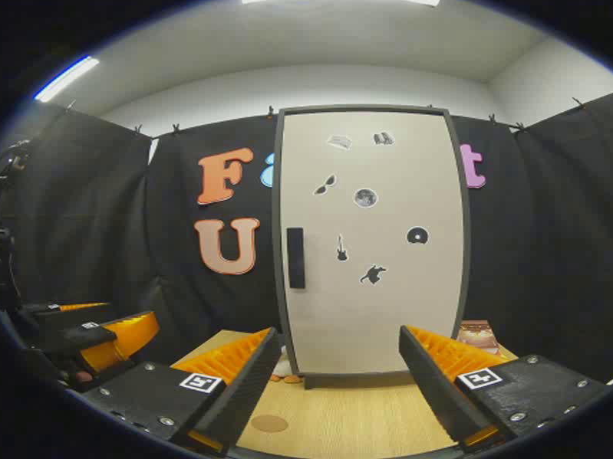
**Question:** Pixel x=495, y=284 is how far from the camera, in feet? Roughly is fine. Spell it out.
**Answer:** three feet

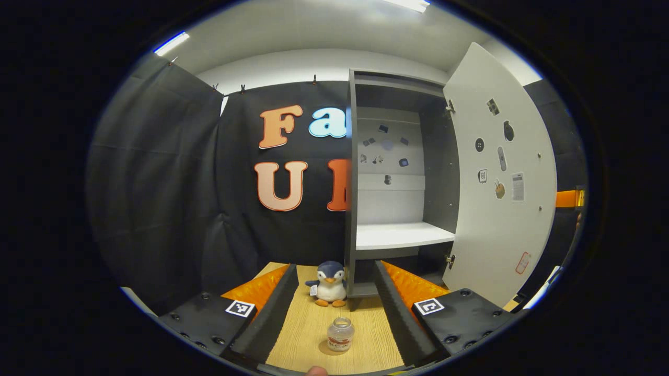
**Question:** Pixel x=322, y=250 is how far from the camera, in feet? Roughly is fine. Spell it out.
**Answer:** three feet

